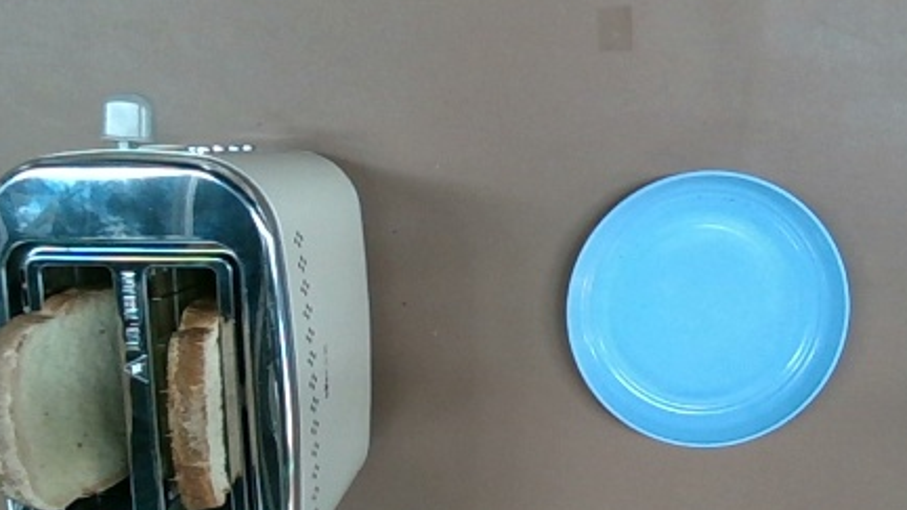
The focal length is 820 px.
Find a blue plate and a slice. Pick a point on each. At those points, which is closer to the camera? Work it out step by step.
Blue plate: at (710, 284), depth ≈ 58.4 cm
Slice: at (53, 395), depth ≈ 39.0 cm
Comparison: 39.0 < 58.4
Closer to the camera: slice
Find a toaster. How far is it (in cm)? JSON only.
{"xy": [244, 227], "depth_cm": 39.8}
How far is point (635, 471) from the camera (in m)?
0.614
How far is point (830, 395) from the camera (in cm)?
60.6
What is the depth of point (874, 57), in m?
0.564
